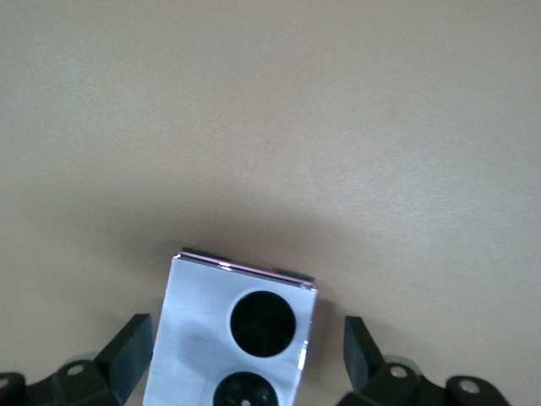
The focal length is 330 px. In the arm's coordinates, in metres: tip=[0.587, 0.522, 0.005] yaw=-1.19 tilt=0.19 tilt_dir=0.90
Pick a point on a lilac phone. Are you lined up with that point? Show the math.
Lilac phone: pixel (229, 338)
Going straight down, the gripper lands at: (251, 323)
Offset right in the picture ≈ -0.010 m
Offset up in the picture ≈ -0.006 m
Picture right, in the arm's axes = (cos(yaw), sin(yaw)) = (cos(-1.19), sin(-1.19)) = (0.372, -0.928)
Picture up, in the arm's axes = (-sin(yaw), cos(yaw)) = (0.928, 0.372)
Move = offset right · picture right + offset up · picture up = -0.010 · (0.372, -0.928) + (-0.006) · (0.928, 0.372) = (-0.009, 0.007) m
New position = tip + move = (0.587, 0.522) + (-0.009, 0.007) = (0.578, 0.529) m
Length of the move = √((-0.009)² + 0.007²) = 0.011 m
Lined up (within 0.02 m)? 0.011 < 0.02, so yes
